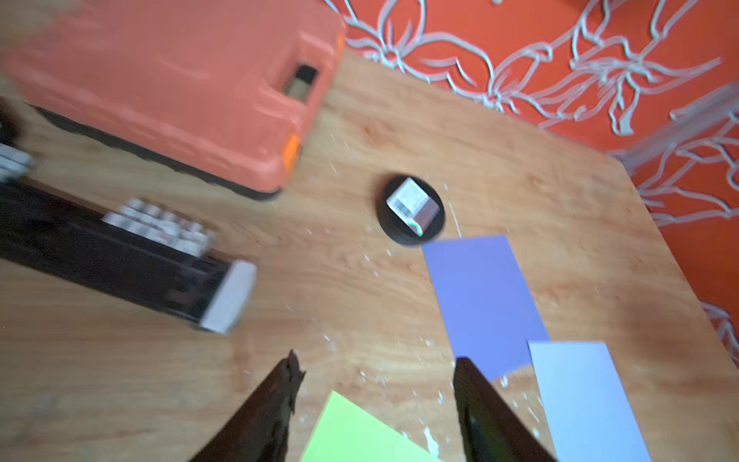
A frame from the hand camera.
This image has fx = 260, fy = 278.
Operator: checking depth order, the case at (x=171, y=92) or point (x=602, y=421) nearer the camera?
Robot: The case at (x=171, y=92).
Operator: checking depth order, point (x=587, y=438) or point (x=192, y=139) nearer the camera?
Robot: Point (x=192, y=139).
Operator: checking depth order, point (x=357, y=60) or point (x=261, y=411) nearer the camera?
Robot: Point (x=261, y=411).
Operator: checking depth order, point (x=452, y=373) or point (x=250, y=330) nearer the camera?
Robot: Point (x=250, y=330).
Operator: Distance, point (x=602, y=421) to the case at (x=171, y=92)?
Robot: 0.523 meters.
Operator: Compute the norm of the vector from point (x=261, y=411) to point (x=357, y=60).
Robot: 0.457 meters.
